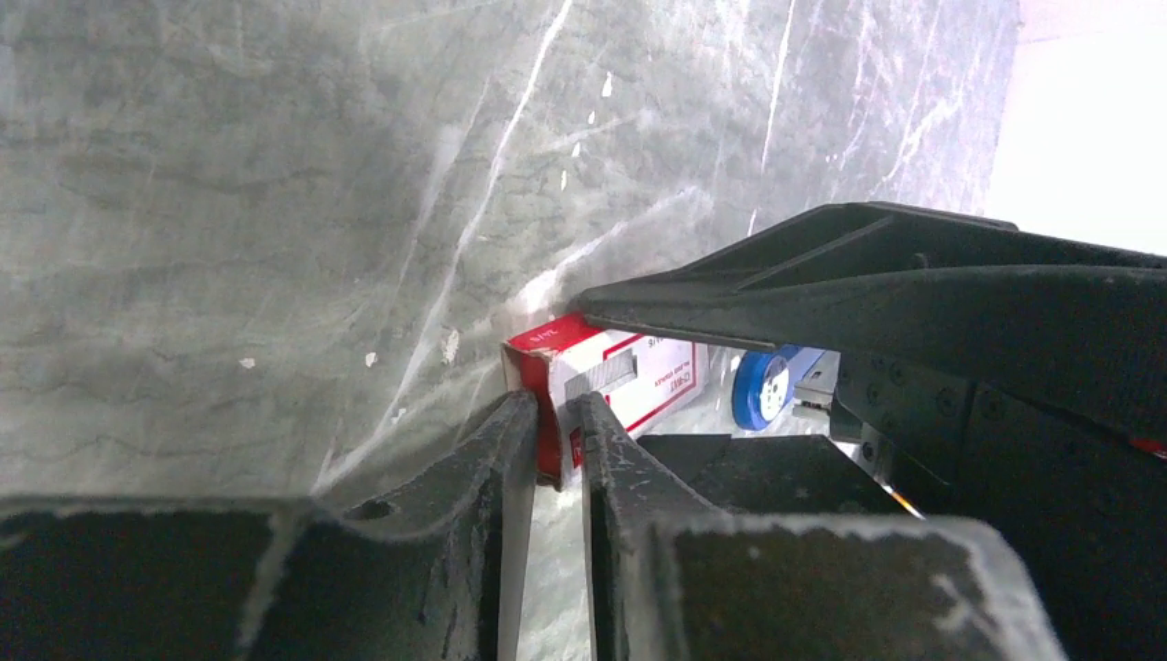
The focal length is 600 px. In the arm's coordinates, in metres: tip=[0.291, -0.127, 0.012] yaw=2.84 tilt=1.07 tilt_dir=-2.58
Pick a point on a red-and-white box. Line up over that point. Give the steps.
Red-and-white box: pixel (569, 358)
Going straight down, the gripper lands at: (557, 403)
Offset right in the image ≈ -0.002 m
Offset up in the image ≈ 0.012 m
Image right, in the arm's axes = (cos(yaw), sin(yaw)) = (cos(2.84), sin(2.84)) = (-0.955, 0.297)
Image up, in the arm's axes = (-sin(yaw), cos(yaw)) = (-0.297, -0.955)
Move = offset right × image right + offset up × image up = -0.002 × (-0.955, 0.297) + 0.012 × (-0.297, -0.955) = (-0.002, -0.012) m
Target = tip + move = (0.291, -0.127) + (-0.002, -0.012) = (0.289, -0.139) m
Distance to move = √((-0.002)² + (-0.012)²) = 0.012 m
Lined up already (within 0.02 m)? 0.012 < 0.02, so yes
